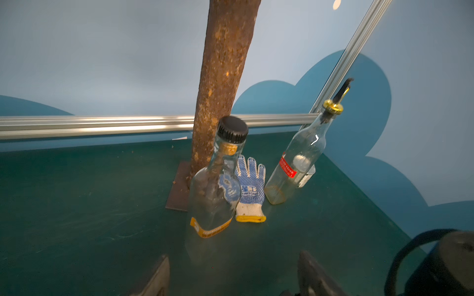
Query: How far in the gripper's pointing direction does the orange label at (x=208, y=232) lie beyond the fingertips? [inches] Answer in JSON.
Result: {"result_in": 3.6}
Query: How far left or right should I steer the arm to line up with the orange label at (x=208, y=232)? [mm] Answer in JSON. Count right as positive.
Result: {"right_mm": -33}
